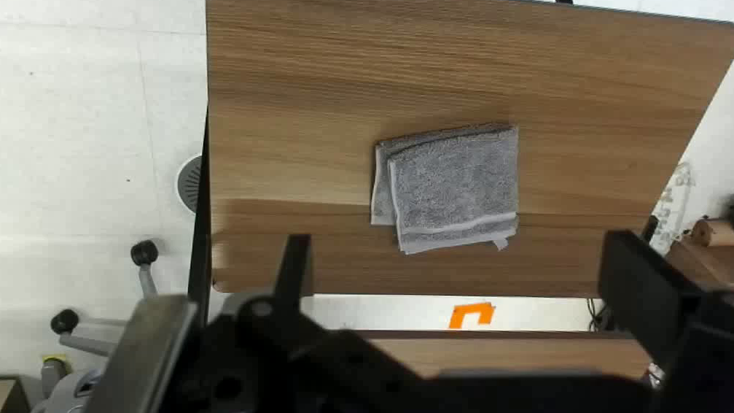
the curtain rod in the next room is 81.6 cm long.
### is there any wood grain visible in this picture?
yes, there's a wood grain pattern on the table.

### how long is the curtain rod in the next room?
the curtain rod in the next room is 81.6 cm long.

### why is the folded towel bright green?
the folded towel is actually grey, not bright green.

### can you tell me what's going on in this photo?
a folded grey towel is lying on a wooden table, with dark gripper parts along the bottom edge, a pale floor around it and an orange shape below the table.

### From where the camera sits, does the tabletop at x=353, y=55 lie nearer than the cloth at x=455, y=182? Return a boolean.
true

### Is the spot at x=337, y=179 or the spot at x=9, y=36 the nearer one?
spot at x=337, y=179

